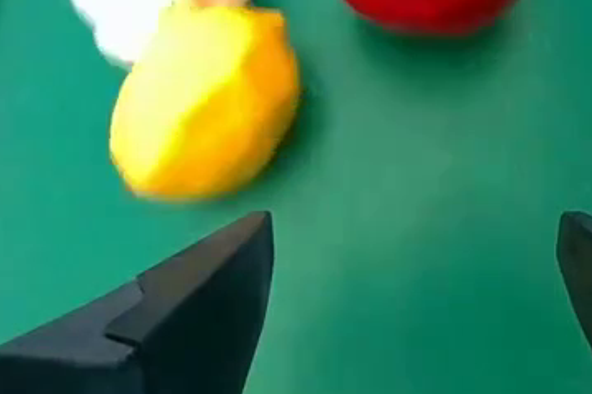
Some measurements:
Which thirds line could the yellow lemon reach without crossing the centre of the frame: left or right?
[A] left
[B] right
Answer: [A] left
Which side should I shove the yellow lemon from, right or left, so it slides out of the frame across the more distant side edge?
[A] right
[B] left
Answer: [B] left
